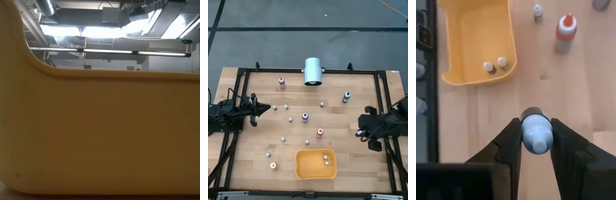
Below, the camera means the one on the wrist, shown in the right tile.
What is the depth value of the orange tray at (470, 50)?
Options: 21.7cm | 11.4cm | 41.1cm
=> 41.1cm
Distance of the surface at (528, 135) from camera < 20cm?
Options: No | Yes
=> Yes
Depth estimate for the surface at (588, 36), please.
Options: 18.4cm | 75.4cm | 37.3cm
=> 37.3cm
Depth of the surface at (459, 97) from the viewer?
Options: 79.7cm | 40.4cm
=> 40.4cm
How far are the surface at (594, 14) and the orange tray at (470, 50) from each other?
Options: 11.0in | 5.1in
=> 11.0in
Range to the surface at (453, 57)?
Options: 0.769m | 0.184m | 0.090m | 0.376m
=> 0.376m
